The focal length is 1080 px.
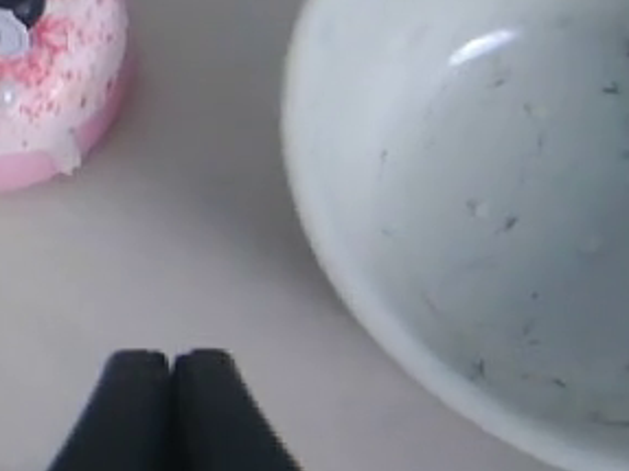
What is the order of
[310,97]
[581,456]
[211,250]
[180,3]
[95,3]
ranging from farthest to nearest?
[180,3], [211,250], [95,3], [310,97], [581,456]

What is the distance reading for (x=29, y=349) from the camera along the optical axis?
24.3 cm

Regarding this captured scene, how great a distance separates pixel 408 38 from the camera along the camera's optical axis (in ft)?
0.790

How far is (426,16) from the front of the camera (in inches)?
9.50

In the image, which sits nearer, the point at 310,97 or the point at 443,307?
the point at 310,97

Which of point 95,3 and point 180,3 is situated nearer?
point 95,3

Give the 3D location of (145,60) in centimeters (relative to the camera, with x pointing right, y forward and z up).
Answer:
(-4.2, 26.6, 4.4)

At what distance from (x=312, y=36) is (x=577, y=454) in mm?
86

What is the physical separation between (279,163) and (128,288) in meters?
0.047

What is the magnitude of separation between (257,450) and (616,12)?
0.617ft

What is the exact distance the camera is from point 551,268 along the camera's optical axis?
0.799 feet

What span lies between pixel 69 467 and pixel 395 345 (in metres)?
0.105

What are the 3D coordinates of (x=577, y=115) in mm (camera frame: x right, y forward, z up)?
(59, 255, 28)

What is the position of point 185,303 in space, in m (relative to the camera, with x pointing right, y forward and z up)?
(-0.029, 0.247, -0.016)

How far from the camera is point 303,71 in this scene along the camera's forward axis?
0.204 metres

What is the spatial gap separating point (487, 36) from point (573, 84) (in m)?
0.022

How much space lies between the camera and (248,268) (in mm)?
250

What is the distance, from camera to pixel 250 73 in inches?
10.47

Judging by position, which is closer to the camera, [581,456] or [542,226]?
[581,456]

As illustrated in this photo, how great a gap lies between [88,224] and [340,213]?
0.071 meters

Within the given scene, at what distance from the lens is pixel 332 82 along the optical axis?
8.53 inches

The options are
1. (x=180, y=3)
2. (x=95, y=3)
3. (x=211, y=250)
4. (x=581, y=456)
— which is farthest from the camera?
(x=180, y=3)

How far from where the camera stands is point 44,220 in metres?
0.252
